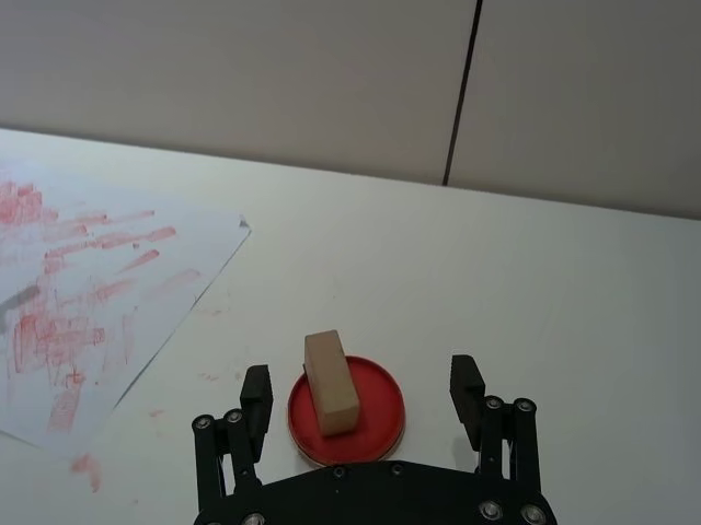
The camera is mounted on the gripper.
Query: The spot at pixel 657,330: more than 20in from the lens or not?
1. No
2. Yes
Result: 1. No
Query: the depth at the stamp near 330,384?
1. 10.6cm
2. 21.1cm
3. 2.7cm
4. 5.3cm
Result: 2. 21.1cm
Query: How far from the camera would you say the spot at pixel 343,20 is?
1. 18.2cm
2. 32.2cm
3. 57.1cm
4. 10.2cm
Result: 2. 32.2cm
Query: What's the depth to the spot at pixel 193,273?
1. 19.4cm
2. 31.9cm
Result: 2. 31.9cm
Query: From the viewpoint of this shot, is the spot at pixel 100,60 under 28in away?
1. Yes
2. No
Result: 1. Yes
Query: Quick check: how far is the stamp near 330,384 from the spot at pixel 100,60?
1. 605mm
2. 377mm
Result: 2. 377mm
